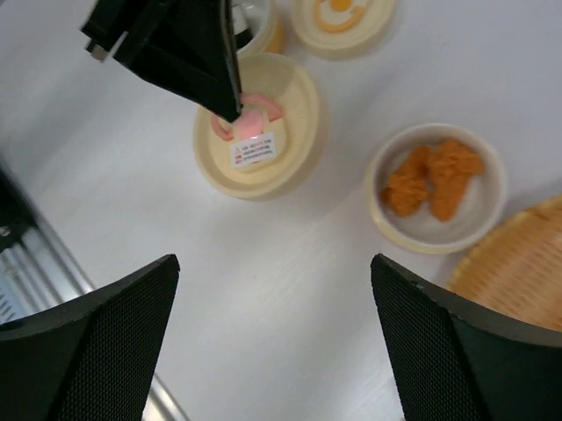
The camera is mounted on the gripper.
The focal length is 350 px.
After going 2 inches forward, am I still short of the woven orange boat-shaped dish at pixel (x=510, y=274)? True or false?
True.
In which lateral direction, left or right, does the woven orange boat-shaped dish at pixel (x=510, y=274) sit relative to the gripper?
Right, as far as I can tell.
